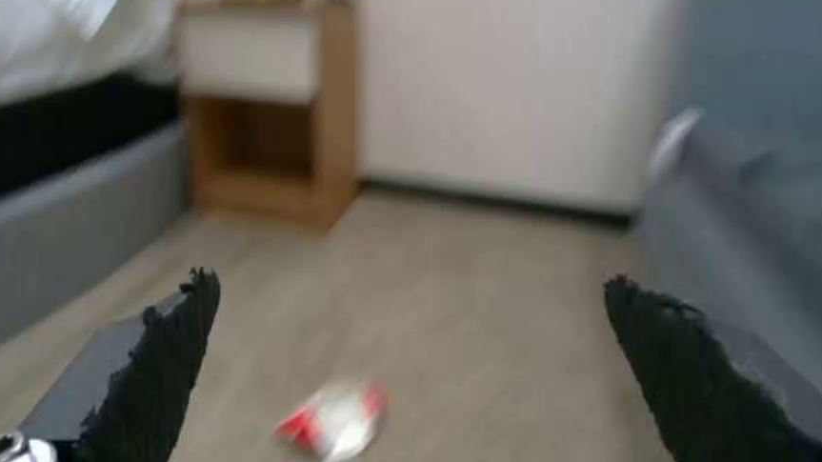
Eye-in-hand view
I'd like to know the width of the carton scrap. In inches, please.
=> Approximately 5.5 inches
Camera-to-carton scrap range, in inches?
=> Approximately 27.8 inches
